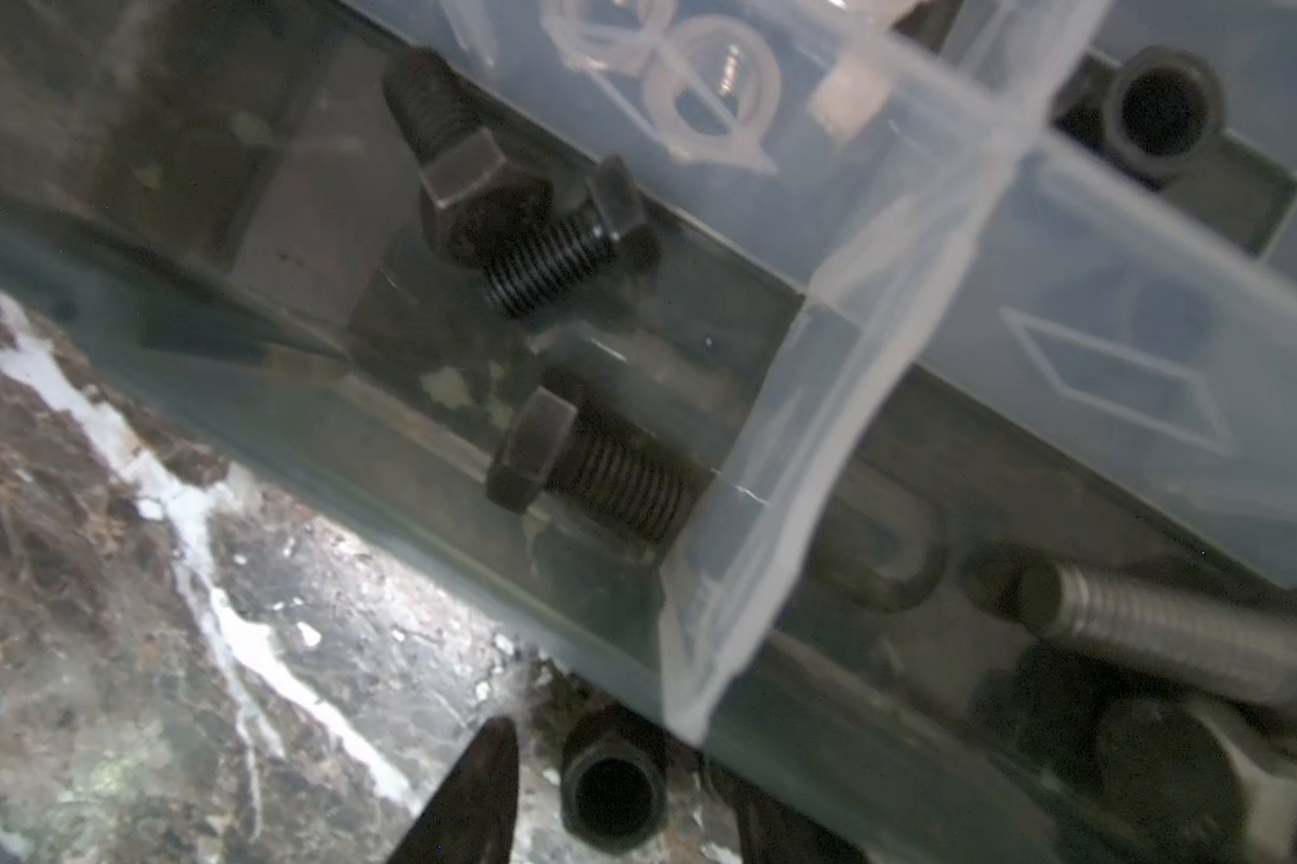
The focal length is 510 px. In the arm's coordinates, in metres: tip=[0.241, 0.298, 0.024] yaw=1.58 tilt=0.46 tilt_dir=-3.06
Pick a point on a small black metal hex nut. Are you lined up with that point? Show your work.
Small black metal hex nut: pixel (613, 792)
Spot straight below the gripper: (620, 733)
Gap right in the picture ≈ -0.001 m
Gap up in the picture ≈ -0.014 m
Picture right, in the arm's axes = (cos(yaw), sin(yaw)) = (cos(1.58), sin(1.58)) = (-0.009, 1.000)
Picture up, in the arm's axes = (-sin(yaw), cos(yaw)) = (-1.000, -0.009)
Move = gap right × picture right + gap up × picture up = -0.001 × (-0.009, 1.000) + (-0.014) × (-1.000, -0.009) = (0.014, -0.001) m
Target = tip + move = (0.241, 0.298) + (0.014, -0.001) = (0.255, 0.297) m
Length of the move = √(0.014² + (-0.001)²) = 0.014 m
Lined up (within 0.02 m)? 0.014 < 0.02, so yes
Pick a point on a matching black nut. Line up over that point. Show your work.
Matching black nut: pixel (1160, 103)
Spot straight below the gripper: (620, 733)
Gap right in the picture ≈ 0.097 m
Gap up in the picture ≈ 0.107 m
Picture right, in the arm's axes = (cos(yaw), sin(yaw)) = (cos(1.58), sin(1.58)) = (-0.009, 1.000)
Picture up, in the arm's axes = (-sin(yaw), cos(yaw)) = (-1.000, -0.009)
Move = gap right × picture right + gap up × picture up = 0.097 × (-0.009, 1.000) + 0.107 × (-1.000, -0.009) = (-0.108, 0.096) m
Target = tip + move = (0.241, 0.298) + (-0.108, 0.096) = (0.133, 0.394) m
Length of the move = √((-0.108)² + 0.096²) = 0.144 m
Lined up before moving (within 0.02 m)? 0.144 ≥ 0.02, so no
